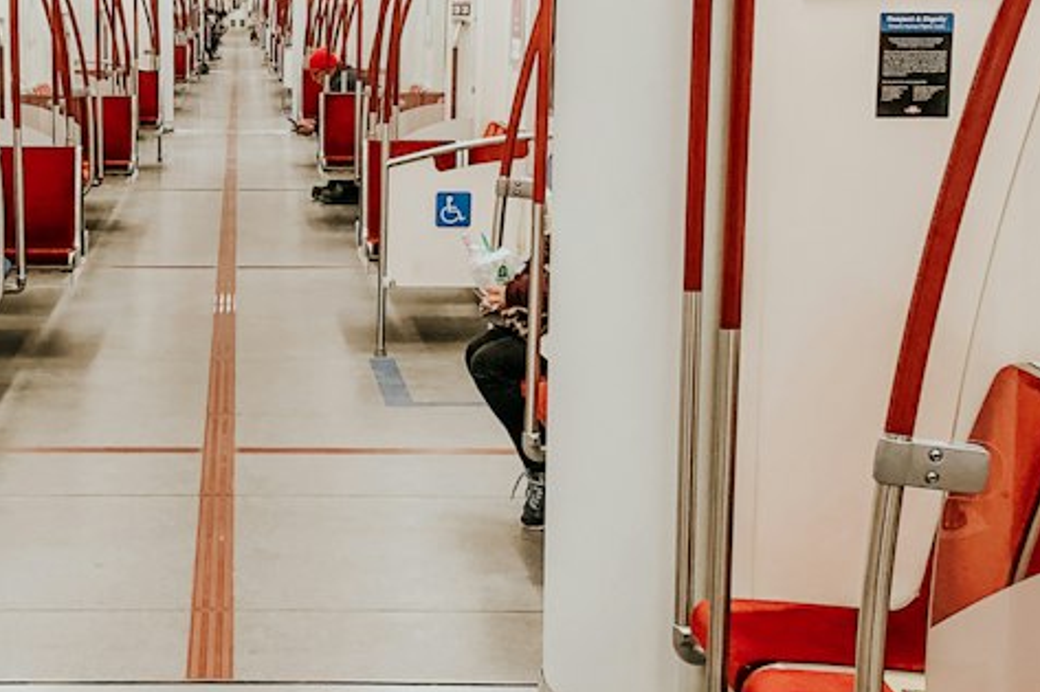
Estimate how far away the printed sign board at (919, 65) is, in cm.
448.4
